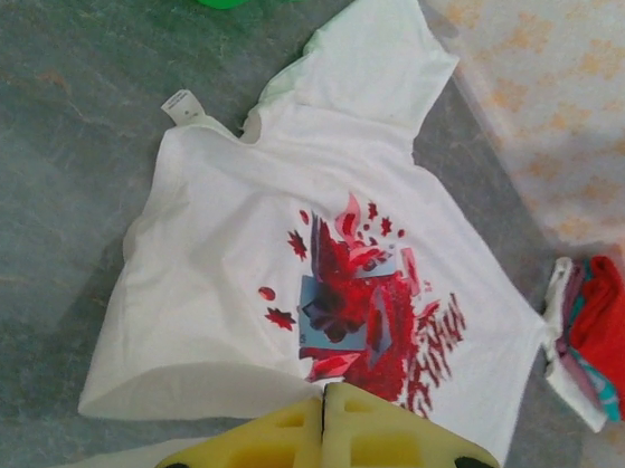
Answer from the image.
[request] i need the depth for the point at x=325, y=440
Round it.
[reply] 3 in
[request] How distant is the point at x=614, y=198 from the point at x=388, y=288? Round it.
[reply] 19 in
[request] In this picture, how far from the camera is the point at x=388, y=288? Round it.
[reply] 18 in
[request] Calculate the distance from the point at x=285, y=136 to the point at x=129, y=317. Round it.
[reply] 8 in
[request] Would the point at x=285, y=136 be more than 7 in from the camera in this shot?
[reply] Yes
[request] does the point at x=129, y=317 sit further than 5 in away from the lens
[reply] Yes
[request] Work out whether the point at x=193, y=159 or the point at x=559, y=171 is the more distant one.
[reply] The point at x=559, y=171
